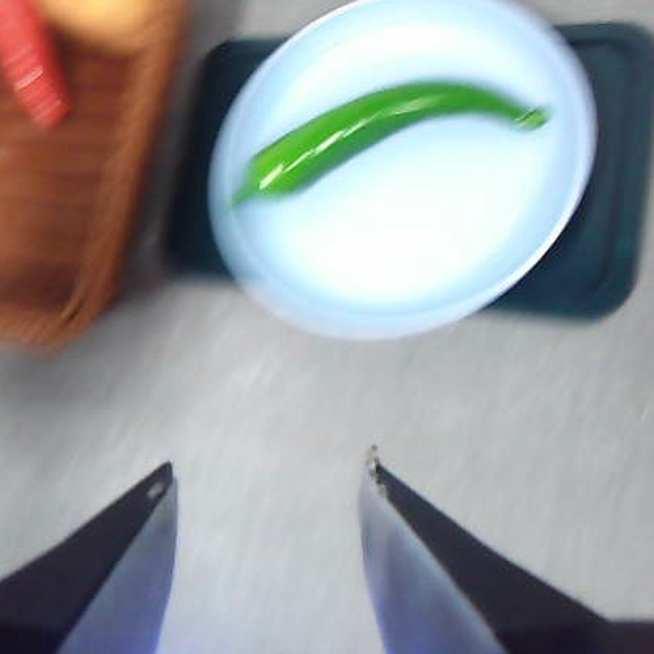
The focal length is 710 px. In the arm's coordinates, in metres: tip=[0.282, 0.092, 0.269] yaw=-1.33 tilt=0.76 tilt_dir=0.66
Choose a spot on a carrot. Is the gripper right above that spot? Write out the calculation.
Carrot: pixel (13, 38)
Going straight down, the gripper lands at: (452, 555)
Offset right in the picture: about -0.244 m
Offset up in the picture: about 0.313 m
Picture right, in the arm's axes = (cos(yaw), sin(yaw)) = (cos(-1.33), sin(-1.33)) = (0.238, -0.971)
Picture up, in the arm's axes = (-sin(yaw), cos(yaw)) = (0.971, 0.238)
Move = offset right * picture right + offset up * picture up = -0.244 * (0.238, -0.971) + 0.313 * (0.971, 0.238) = (0.246, 0.311) m
New position = tip + move = (0.282, 0.092) + (0.246, 0.311) = (0.528, 0.403) m
Length of the move = sqrt(0.246^2 + 0.311^2) = 0.397 m
Lined up (within 0.02 m)? 0.397 >= 0.02, so no
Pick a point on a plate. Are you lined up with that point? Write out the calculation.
Plate: pixel (417, 231)
Going straight down, the gripper lands at: (452, 555)
Offset right in the picture: about -0.006 m
Offset up in the picture: about 0.170 m
Picture right, in the arm's axes = (cos(yaw), sin(yaw)) = (cos(-1.33), sin(-1.33)) = (0.238, -0.971)
Picture up, in the arm's axes = (-sin(yaw), cos(yaw)) = (0.971, 0.238)
Move = offset right * picture right + offset up * picture up = -0.006 * (0.238, -0.971) + 0.170 * (0.971, 0.238) = (0.164, 0.046) m
New position = tip + move = (0.282, 0.092) + (0.164, 0.046) = (0.446, 0.138) m
Length of the move = sqrt(0.164^2 + 0.046^2) = 0.170 m
Lined up (within 0.02 m)? 0.170 >= 0.02, so no
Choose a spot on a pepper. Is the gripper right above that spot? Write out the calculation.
Pepper: pixel (311, 149)
Going straight down, the gripper lands at: (452, 555)
Offset right in the picture: about -0.056 m
Offset up in the picture: about 0.213 m
Picture right, in the arm's axes = (cos(yaw), sin(yaw)) = (cos(-1.33), sin(-1.33)) = (0.238, -0.971)
Picture up, in the arm's axes = (-sin(yaw), cos(yaw)) = (0.971, 0.238)
Move = offset right * picture right + offset up * picture up = -0.056 * (0.238, -0.971) + 0.213 * (0.971, 0.238) = (0.193, 0.105) m
New position = tip + move = (0.282, 0.092) + (0.193, 0.105) = (0.475, 0.197) m
Length of the move = sqrt(0.193^2 + 0.105^2) = 0.220 m
Lined up (within 0.02 m)? 0.220 >= 0.02, so no
